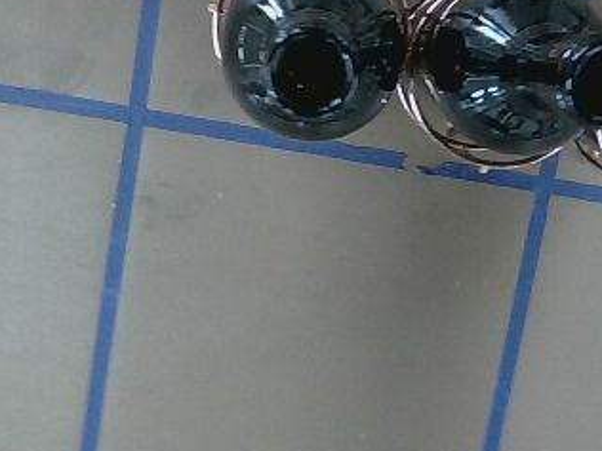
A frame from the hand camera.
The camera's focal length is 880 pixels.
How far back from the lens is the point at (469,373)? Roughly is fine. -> 531 mm
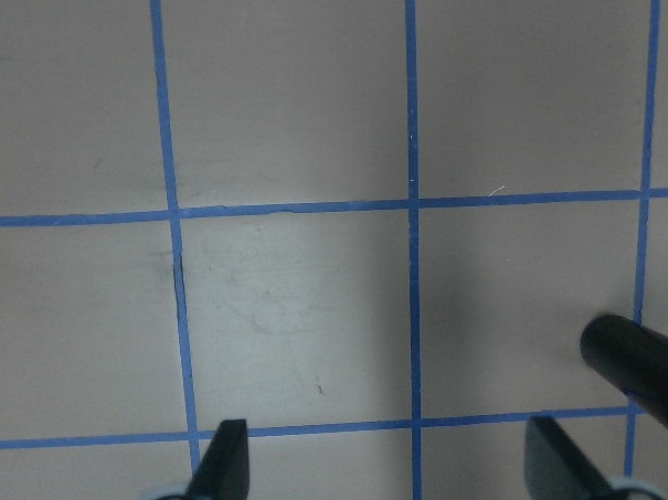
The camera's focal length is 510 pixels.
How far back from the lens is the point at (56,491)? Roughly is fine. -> 558 mm
